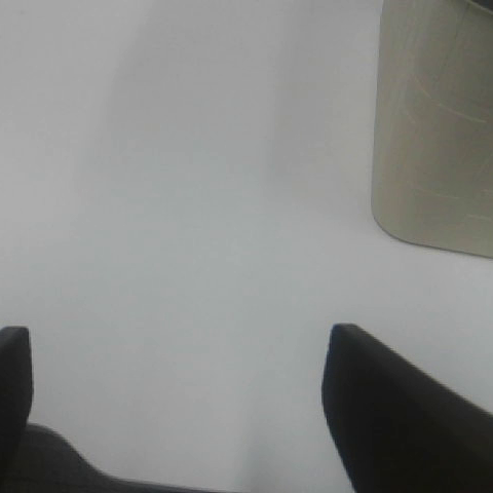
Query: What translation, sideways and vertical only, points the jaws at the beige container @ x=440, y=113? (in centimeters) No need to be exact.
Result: 15 cm right and 3 cm up in the gripper frame.
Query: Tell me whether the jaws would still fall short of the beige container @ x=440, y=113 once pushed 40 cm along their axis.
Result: No
